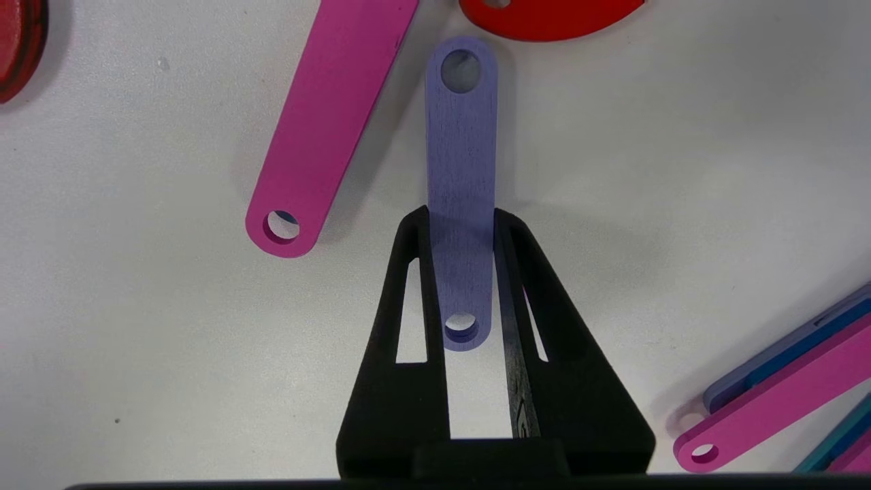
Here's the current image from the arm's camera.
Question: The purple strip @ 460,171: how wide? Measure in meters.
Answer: 0.017 metres

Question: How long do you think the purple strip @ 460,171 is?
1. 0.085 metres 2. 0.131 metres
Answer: 1.

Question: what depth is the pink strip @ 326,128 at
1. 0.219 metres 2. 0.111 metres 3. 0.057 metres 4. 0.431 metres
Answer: 2.

